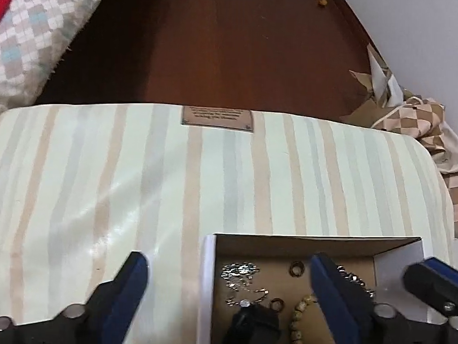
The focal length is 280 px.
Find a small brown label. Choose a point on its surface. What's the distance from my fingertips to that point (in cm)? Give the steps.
Where the fingertips would meet: pixel (227, 253), depth ≈ 13.1 cm
Small brown label: pixel (217, 118), depth ≈ 27.7 cm
Forward = object depth − fingertip depth = 27.7 − 13.1 = 14.6 cm
Right of the fingertips ≈ -1.0 cm
Down from the fingertips ≈ -10.0 cm
Distance = √(forward² + right² + down²) = √(14.6² + (-1.0)² + (-10.0)²) = 17.7 cm
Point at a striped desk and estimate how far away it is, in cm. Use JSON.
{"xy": [117, 200], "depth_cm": 22.7}
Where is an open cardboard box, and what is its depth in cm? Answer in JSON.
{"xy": [208, 308], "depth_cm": 14.2}
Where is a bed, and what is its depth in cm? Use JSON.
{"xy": [14, 24], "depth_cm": 27.7}
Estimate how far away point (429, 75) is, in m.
0.757
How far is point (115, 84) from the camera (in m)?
0.830
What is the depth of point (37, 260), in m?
0.192
